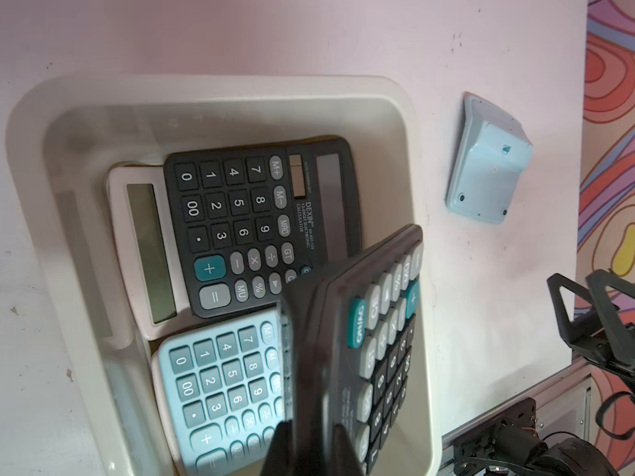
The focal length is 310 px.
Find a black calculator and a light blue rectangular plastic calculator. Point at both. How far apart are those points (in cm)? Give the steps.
Black calculator: at (264, 204), depth ≈ 24.3 cm
Light blue rectangular plastic calculator: at (219, 362), depth ≈ 24.3 cm
Difference across the image ≈ 12.2 cm
Depth difference = 24.3 − 24.3 = 0.0 cm
Straight-line distance = √(difference across the image² + depth difference²) = √(12.2² + 0.0²) = 12.2 cm
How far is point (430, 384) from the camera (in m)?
0.24
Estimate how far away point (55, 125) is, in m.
0.13
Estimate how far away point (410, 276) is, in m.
0.15
